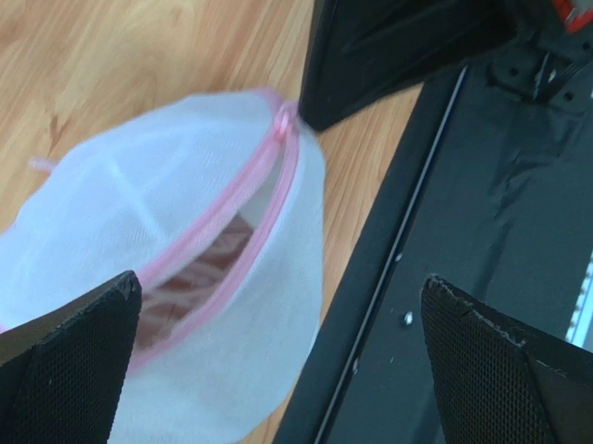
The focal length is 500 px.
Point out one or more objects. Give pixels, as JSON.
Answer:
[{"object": "bra", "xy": [201, 268]}]

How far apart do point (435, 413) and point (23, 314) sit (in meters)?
0.233

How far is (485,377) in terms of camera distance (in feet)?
0.335

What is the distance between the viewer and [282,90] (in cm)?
32.7

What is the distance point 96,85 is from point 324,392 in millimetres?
241

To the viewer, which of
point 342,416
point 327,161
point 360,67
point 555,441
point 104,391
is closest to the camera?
point 555,441

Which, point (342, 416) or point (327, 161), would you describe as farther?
point (327, 161)

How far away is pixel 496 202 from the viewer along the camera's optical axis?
32.5 centimetres

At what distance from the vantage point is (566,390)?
7.4cm

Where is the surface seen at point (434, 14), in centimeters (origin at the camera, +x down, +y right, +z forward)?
(-6.3, 4.2, 15.1)

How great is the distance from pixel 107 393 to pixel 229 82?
24.4cm

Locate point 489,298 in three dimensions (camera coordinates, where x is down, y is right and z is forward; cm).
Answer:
(4.8, 12.0, 31.4)

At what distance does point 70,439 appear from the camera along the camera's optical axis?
99mm

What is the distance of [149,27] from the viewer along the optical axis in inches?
12.79

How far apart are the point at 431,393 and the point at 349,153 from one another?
0.516 feet

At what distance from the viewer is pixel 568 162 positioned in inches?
13.08

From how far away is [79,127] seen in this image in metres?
0.310

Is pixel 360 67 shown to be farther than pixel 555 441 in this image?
Yes
